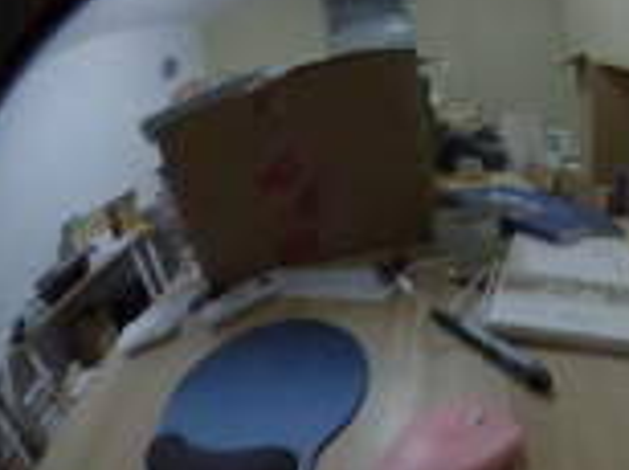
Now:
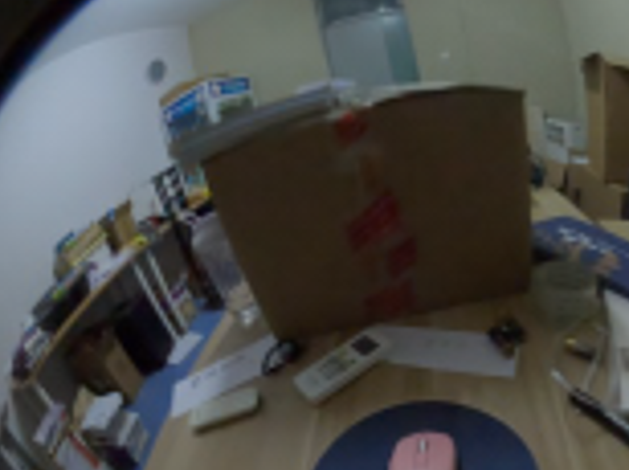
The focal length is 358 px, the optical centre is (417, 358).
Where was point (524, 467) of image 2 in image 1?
[355, 370]
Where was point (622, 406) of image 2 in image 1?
[487, 318]
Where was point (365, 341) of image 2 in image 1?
[267, 278]
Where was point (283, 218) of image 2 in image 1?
[210, 172]
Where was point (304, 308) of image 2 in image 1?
[227, 253]
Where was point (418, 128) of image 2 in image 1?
[317, 89]
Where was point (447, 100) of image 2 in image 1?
[342, 63]
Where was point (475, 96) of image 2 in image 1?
[367, 57]
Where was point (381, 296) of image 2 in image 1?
[291, 241]
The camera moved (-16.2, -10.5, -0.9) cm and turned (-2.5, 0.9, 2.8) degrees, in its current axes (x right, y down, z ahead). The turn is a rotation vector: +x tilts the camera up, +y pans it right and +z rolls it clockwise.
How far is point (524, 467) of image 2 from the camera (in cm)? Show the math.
In image 1: (355, 370)
Lens distortion: too large to triangulate
Estimated depth ~ 32.1 cm
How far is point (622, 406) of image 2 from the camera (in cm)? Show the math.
In image 1: (487, 318)
Lens distortion: too large to triangulate
Estimated depth ~ 33.2 cm
